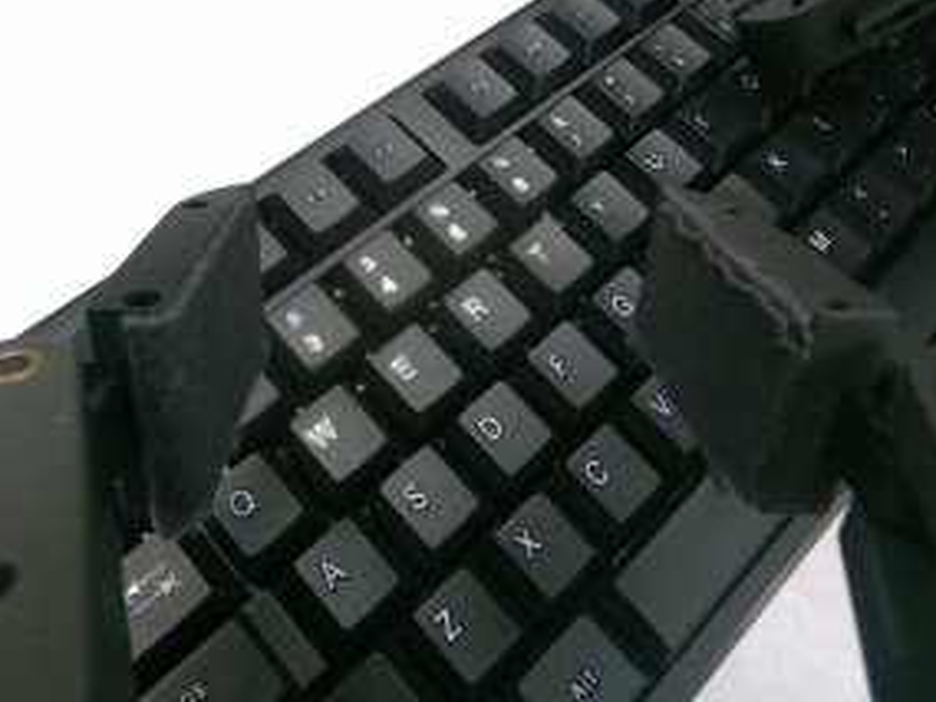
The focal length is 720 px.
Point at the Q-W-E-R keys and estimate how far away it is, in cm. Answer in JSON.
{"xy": [479, 311], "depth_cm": 14.0}
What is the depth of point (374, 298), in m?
0.14
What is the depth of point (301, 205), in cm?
14.7
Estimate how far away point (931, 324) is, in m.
0.15
